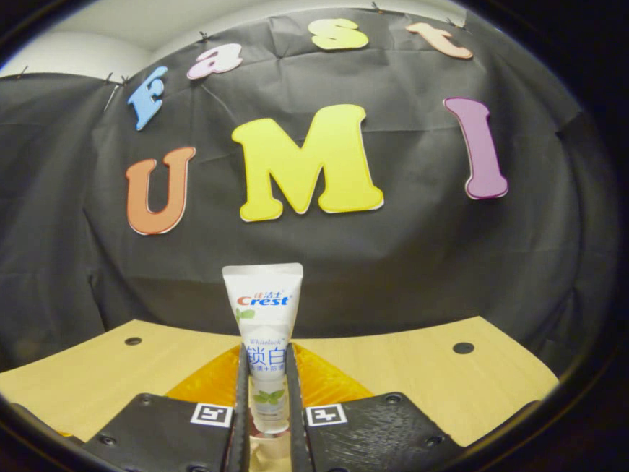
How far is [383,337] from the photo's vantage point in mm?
545

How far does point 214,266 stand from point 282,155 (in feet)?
1.237

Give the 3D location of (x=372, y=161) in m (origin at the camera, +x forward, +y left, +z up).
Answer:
(0.518, -0.147, 0.200)

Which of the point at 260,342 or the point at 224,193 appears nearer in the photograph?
the point at 260,342

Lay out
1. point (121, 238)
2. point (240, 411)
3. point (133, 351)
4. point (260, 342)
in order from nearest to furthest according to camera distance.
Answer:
point (240, 411) < point (260, 342) < point (133, 351) < point (121, 238)

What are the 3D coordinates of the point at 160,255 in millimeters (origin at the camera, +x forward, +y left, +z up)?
(582, 461, -67)

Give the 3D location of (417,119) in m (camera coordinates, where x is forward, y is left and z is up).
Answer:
(0.485, -0.284, 0.336)

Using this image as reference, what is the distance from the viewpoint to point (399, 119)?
1.628 ft

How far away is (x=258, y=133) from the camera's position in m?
0.553

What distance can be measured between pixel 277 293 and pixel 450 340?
57.7 centimetres

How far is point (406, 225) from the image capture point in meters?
0.514

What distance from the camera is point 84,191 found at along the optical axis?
0.600 meters

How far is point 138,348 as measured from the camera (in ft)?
1.358

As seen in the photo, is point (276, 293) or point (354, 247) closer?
point (276, 293)

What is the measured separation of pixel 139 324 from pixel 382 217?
856 millimetres

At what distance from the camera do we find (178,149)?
58.6 centimetres

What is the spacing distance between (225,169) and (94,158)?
2.406ft

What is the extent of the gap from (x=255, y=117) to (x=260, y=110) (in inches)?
1.21

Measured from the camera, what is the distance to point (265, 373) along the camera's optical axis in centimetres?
11.9

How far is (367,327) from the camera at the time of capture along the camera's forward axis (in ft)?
1.844

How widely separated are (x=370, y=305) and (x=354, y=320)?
62 millimetres

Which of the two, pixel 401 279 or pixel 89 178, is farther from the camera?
pixel 89 178

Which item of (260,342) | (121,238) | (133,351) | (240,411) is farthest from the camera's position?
(121,238)
